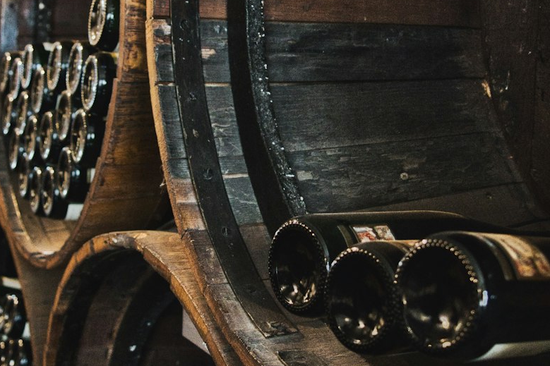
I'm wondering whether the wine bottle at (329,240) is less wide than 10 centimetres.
Yes.
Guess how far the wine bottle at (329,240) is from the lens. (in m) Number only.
1.035
